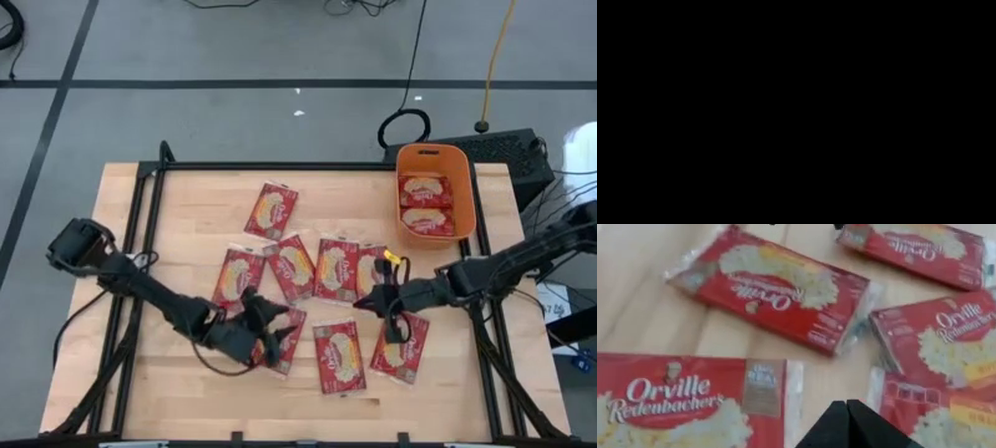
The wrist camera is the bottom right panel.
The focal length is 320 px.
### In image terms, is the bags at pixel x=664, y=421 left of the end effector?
Yes

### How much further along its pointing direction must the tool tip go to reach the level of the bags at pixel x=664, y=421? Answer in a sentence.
In the gripper's forward direction, the gap from the tips to the bags at pixel x=664, y=421 measures 8.3 cm.

